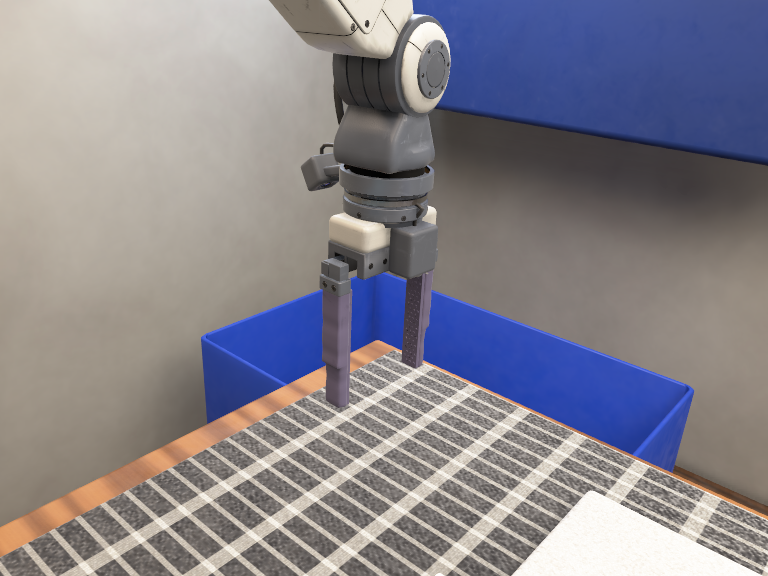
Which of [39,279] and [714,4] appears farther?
[39,279]

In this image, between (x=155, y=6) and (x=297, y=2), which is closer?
(x=297, y=2)

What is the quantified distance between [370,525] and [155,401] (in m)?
1.309

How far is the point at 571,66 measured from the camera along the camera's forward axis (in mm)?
1477

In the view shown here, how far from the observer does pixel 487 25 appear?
1583 millimetres

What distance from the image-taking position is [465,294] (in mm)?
2299

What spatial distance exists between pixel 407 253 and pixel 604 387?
1184 mm

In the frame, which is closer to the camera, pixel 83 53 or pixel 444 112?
pixel 83 53

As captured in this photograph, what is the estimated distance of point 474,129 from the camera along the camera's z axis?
6.870ft

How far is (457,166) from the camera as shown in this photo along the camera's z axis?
7.134 ft

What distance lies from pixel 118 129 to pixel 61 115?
0.130 m

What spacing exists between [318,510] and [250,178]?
1.310 meters

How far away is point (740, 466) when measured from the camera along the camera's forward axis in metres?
1.834

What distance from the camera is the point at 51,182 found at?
1.428 meters

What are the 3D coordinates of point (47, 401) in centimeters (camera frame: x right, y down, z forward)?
(-78.7, 26.6, 157.0)

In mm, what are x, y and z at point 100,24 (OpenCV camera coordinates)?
(-595, -553, 1408)

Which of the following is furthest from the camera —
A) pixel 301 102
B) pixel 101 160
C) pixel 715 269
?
pixel 301 102

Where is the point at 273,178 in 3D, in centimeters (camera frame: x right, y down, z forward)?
(-31.2, -30.9, 189.3)

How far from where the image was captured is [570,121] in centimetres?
151.4

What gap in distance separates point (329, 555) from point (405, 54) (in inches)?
17.33

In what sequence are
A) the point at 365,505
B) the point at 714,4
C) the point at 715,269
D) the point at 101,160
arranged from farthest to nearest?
the point at 715,269 > the point at 101,160 > the point at 714,4 > the point at 365,505

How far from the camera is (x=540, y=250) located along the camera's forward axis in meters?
2.058

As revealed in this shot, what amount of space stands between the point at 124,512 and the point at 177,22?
48.45 inches
